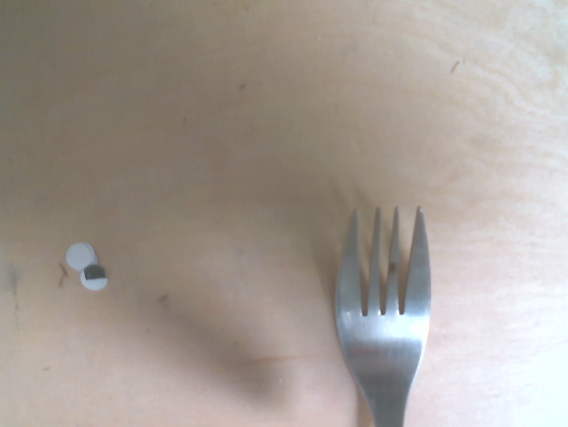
How far away from the viewer does the fork at pixel column 384, row 302 sit? 16.5 centimeters.
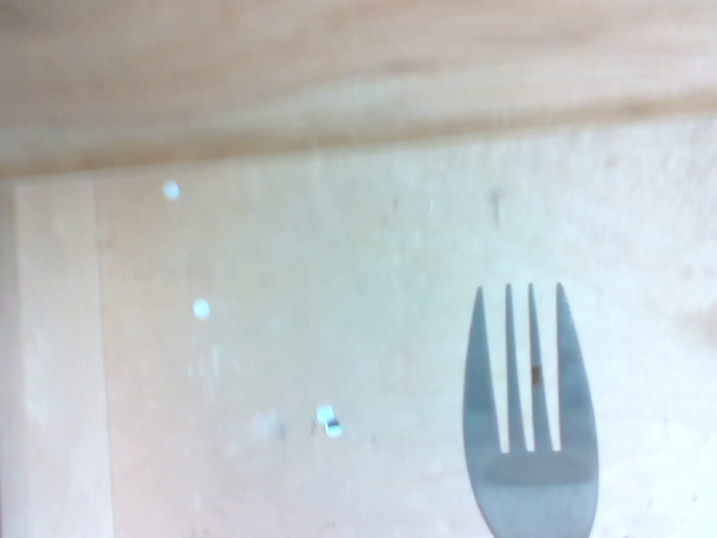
How far away from the viewer does the spot at pixel column 276, row 153 sit? 22.3 centimeters.
